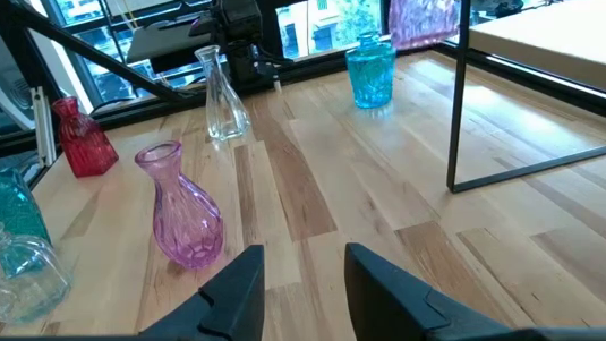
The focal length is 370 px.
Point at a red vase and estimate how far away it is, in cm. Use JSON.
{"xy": [88, 150], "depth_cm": 54.0}
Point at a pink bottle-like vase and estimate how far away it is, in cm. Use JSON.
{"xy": [187, 214], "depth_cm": 30.5}
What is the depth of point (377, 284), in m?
0.078
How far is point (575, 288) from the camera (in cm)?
24.1
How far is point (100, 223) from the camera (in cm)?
43.6
